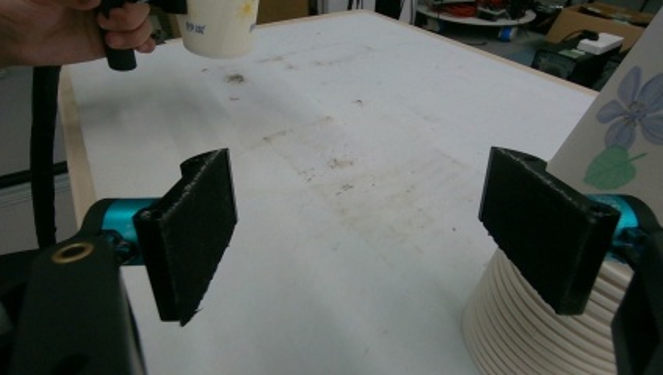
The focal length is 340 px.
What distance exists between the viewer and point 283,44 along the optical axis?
511mm

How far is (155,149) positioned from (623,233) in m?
0.316

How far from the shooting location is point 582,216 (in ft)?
0.240

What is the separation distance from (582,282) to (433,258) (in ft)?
0.453

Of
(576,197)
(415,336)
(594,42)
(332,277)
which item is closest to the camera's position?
(576,197)

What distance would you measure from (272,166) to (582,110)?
343 mm

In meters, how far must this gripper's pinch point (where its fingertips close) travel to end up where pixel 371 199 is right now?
0.142

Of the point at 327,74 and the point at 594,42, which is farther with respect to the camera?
the point at 594,42

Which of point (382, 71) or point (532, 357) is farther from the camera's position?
point (382, 71)

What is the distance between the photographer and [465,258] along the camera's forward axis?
213 millimetres

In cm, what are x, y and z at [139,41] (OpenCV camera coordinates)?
(-16.9, -12.9, 29.8)

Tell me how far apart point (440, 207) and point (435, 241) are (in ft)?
0.114

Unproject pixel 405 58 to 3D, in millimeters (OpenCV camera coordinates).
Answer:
(105, -181, 477)

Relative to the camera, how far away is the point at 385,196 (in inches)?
10.10

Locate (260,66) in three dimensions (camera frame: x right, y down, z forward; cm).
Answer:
(-9.3, -15.8, 44.4)

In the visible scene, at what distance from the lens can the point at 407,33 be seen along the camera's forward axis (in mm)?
562

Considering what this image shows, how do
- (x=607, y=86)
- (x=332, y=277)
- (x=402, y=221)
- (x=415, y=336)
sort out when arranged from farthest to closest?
(x=402, y=221), (x=332, y=277), (x=415, y=336), (x=607, y=86)

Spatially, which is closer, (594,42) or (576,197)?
(576,197)

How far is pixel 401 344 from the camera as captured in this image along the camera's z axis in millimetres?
172

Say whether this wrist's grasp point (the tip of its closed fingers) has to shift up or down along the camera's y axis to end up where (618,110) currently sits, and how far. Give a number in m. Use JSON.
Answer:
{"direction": "up", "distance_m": 0.027}

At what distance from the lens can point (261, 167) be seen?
279mm

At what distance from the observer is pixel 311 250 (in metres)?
0.216

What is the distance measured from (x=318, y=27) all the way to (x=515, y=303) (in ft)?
1.817

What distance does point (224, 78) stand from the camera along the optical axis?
41.3 cm

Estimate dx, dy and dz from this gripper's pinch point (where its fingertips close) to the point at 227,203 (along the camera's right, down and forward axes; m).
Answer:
(-0.040, -0.001, -0.010)

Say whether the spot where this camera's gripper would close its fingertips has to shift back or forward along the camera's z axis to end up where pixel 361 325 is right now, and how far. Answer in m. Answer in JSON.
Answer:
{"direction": "forward", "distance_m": 0.066}

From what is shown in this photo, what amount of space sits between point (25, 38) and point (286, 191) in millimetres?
245
